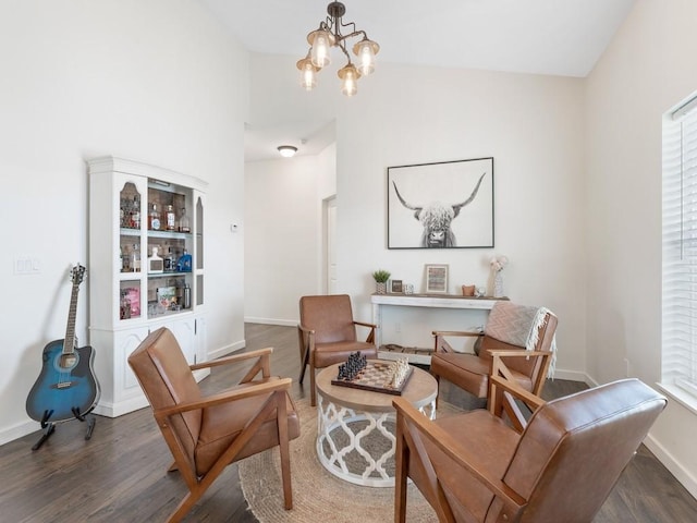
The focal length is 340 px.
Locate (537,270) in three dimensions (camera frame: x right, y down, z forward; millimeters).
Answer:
(1986, 97, 3609)

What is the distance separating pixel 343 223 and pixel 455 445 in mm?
3394

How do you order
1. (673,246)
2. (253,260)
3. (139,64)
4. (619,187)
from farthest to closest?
(253,260) > (139,64) > (619,187) > (673,246)

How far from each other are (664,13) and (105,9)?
13.3ft

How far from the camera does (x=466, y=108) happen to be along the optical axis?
3852 millimetres

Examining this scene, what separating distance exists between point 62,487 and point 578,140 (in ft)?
15.8

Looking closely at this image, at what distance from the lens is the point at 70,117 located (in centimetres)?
263

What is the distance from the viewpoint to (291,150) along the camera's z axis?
18.1ft

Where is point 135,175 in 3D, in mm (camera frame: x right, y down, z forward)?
(-1737, -697, 2801)

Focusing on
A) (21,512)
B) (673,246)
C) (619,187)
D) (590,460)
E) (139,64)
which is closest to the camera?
(590,460)

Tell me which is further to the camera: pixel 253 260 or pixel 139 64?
pixel 253 260

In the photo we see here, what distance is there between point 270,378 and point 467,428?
119 cm

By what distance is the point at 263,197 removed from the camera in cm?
632

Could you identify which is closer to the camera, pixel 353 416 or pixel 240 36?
pixel 353 416

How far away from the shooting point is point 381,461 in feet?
6.00

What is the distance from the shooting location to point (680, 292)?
6.79ft

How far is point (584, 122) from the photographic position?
11.3 feet

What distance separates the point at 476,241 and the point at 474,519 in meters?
3.06

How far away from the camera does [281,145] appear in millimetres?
5469

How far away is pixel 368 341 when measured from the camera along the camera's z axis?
334 centimetres

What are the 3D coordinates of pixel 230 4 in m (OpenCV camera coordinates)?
(-1.28, -2.78, 3.72)

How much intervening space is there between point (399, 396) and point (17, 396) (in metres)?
2.60
